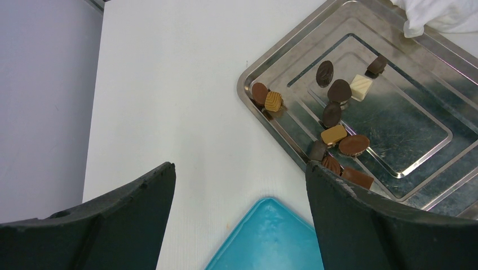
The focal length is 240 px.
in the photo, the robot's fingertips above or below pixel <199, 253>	Above
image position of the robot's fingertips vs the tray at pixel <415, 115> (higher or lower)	Lower
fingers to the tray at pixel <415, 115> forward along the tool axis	140 millimetres
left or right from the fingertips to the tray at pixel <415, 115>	Right
